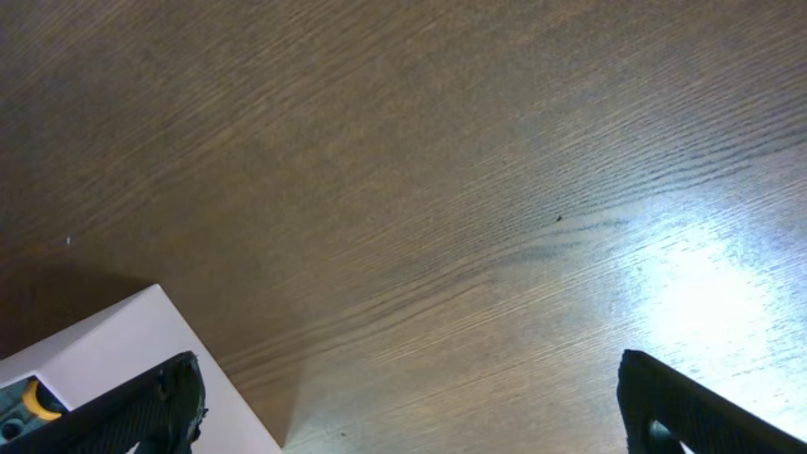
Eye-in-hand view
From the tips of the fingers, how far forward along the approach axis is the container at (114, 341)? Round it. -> Roughly 13 centimetres
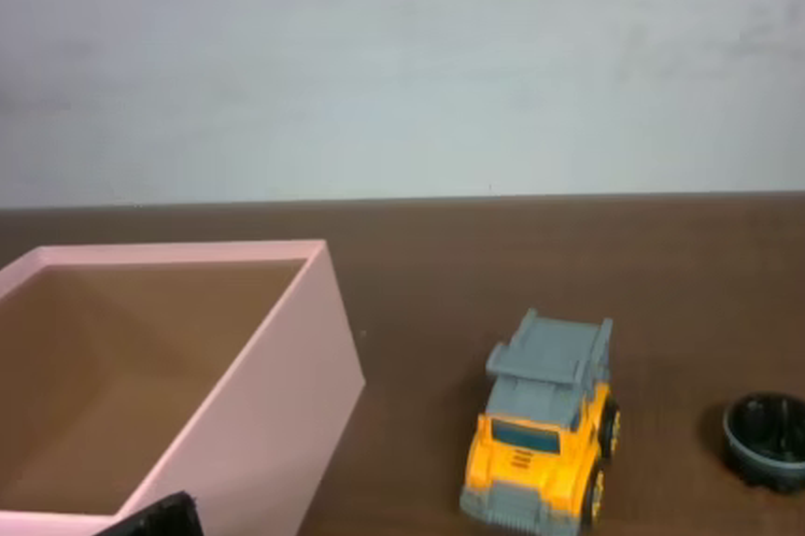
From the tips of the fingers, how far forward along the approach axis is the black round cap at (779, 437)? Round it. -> Roughly 17 centimetres
